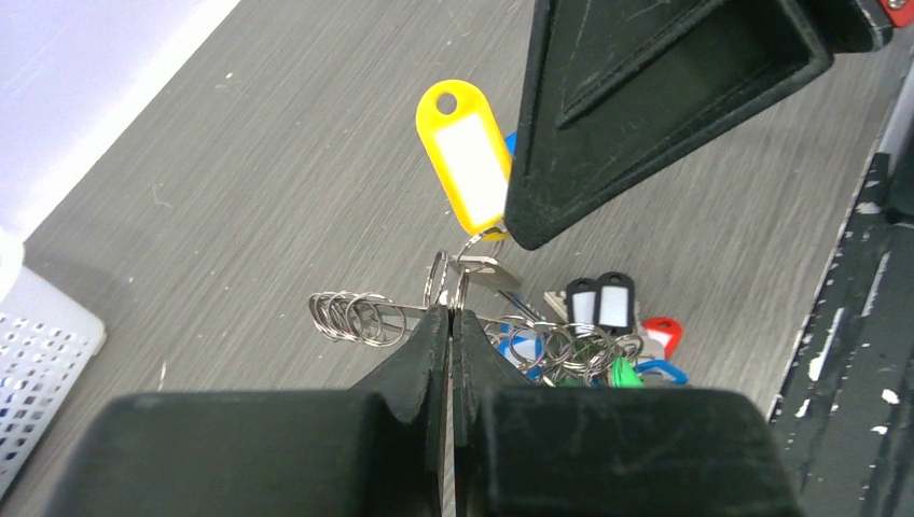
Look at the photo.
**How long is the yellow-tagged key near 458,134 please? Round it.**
A ruler laid along the yellow-tagged key near 458,134 would read about 4 centimetres.

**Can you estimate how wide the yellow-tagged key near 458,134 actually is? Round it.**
A grasp on the yellow-tagged key near 458,134 requires a jaw opening of about 2 centimetres.

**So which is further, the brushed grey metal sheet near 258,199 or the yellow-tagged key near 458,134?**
When the brushed grey metal sheet near 258,199 and the yellow-tagged key near 458,134 are compared by camera distance, the farther is the brushed grey metal sheet.

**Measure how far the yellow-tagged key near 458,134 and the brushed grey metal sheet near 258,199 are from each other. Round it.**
The yellow-tagged key near 458,134 and the brushed grey metal sheet near 258,199 sit about 34 centimetres from each other.

